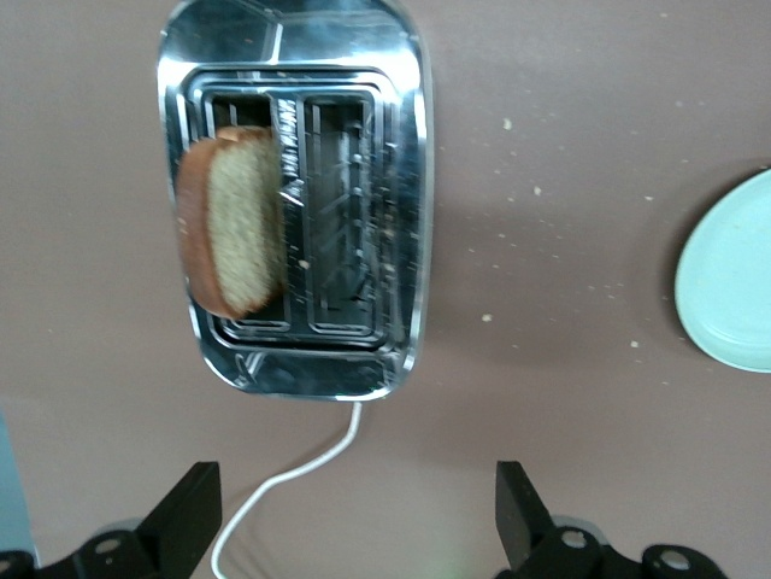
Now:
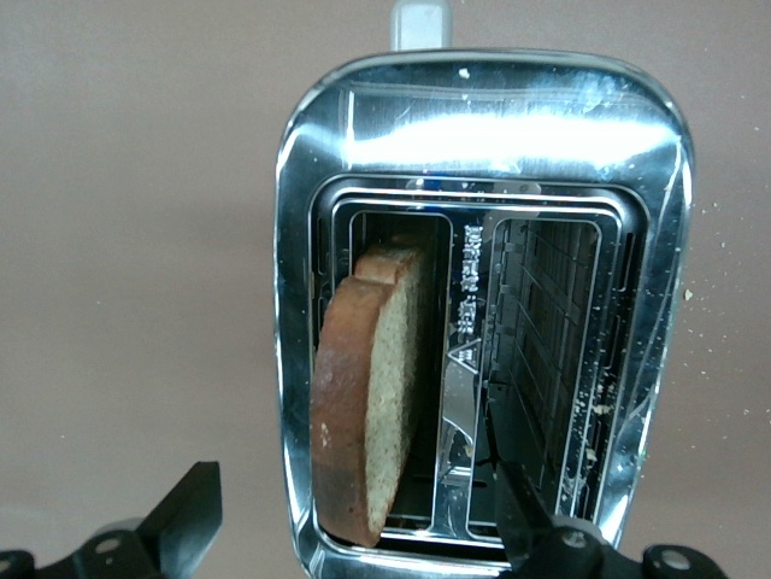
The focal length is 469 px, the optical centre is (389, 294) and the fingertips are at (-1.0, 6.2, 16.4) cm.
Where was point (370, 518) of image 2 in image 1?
[225, 293]
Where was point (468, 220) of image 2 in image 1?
[283, 97]
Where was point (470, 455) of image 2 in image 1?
[306, 269]
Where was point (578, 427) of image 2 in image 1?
[373, 243]
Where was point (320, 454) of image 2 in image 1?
[182, 239]
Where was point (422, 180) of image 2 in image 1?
[249, 70]
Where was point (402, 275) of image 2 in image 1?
[249, 140]
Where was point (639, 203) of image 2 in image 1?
[389, 80]
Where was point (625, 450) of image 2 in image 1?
[405, 258]
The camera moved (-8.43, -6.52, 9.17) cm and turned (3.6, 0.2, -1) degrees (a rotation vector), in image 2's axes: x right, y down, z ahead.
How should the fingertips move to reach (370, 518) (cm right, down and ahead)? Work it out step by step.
Same point in image 1: (225, 293)
Lens distortion: small
Corrected for the turn = (225, 293) rotated by (-3.6, -0.2, 1) degrees = (223, 320)
Parallax in y = 320 − 518 = -198 px
Pixels from centre = 320 − 294 = 26 px
Depth = (focal length × move down − pixels from centre × move ahead) / parallax = (469 × (-6.52) − 26 × 9.17) / (-198) = (-3057.88 − 238.42) / (-198) = -3296.3 / (-198) = 16.6 cm
Right of the camera = (x − centre x) × depth / focal length = (370 − 389) × 16.6 / 469 = -0.7 cm
Down from the camera = (y − centre y) × depth / focal length = (518 − 294) × 16.6 / 469 = 7.9 cm
Offset = (right, down, depth) − fingertips = (-0.7, 7.9, 16.6) − (-1.0, 6.2, 16.4) = (0.3, 1.7, 0.2) cm
Between the fingers? no
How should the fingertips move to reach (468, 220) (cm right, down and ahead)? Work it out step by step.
Same point in image 1: (283, 97)
Lens distortion: small
Corrected for the turn = (283, 97) rotated by (-3.6, -0.2, 1) degrees = (287, 129)
Parallax in x = 287 − 468 = -181 px
Pixels from centre = 287 − 389 = -102 px
Depth = (focal length × move right − pixels from centre × move ahead) / parallax = (469 × (-8.43) − (-102) × 9.17) / (-181) = (-3953.67 − (-935.34)) / (-181) = -3018.33 / (-181) = 16.7 cm
Right of the camera = (x − centre x) × depth / focal length = (468 − 389) × 16.7 / 469 = 2.8 cm
Down from the camera = (y − centre y) × depth / focal length = (220 − 294) × 16.7 / 469 = -2.6 cm
Offset = (right, down, depth) − fingertips = (2.8, -2.6, 16.7) − (-1.0, 6.2, 16.4) = (3.8, -8.8, 0.3) cm
Between the fingers? no
